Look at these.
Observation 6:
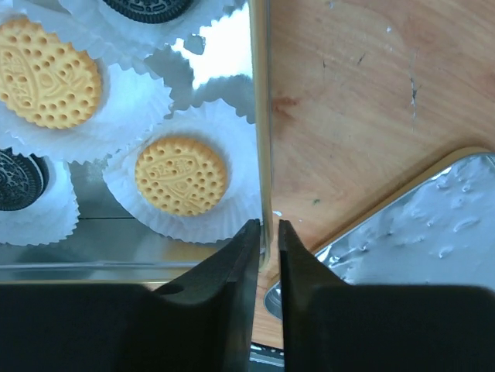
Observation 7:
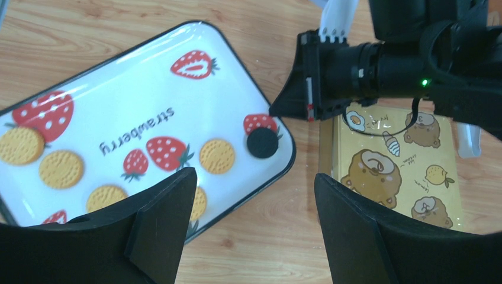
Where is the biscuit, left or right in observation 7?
left

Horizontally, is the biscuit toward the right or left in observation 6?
left

